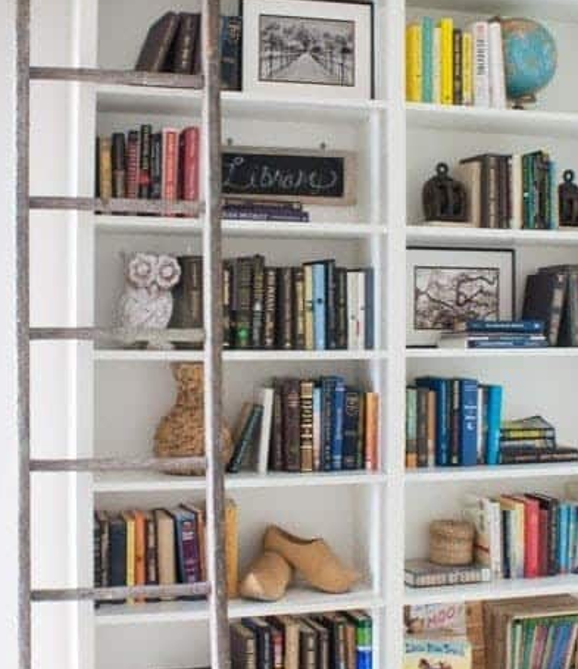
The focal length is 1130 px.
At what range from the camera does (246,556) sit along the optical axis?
2976mm

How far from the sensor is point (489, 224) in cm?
300

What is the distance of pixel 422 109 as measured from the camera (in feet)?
9.35

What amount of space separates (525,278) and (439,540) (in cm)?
77

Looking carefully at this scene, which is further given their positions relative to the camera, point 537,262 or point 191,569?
point 537,262

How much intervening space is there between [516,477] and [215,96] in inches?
50.6

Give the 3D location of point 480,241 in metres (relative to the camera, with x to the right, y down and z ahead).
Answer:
(0.52, -0.25, 3.09)

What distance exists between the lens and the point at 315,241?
302cm

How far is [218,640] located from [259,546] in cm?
54

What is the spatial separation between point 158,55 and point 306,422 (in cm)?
97

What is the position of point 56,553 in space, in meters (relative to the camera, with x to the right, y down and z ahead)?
(-0.58, 0.54, 2.81)

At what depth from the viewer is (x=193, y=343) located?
8.99 feet

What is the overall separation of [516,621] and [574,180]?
1.25 meters

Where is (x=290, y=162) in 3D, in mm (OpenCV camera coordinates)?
(4, -444, 2902)

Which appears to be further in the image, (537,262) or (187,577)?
(537,262)

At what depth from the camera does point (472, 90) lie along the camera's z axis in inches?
116

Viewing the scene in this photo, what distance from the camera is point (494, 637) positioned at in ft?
10.1

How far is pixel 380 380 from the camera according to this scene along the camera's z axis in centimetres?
286

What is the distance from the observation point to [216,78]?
98.6 inches

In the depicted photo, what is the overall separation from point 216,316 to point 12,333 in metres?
0.58
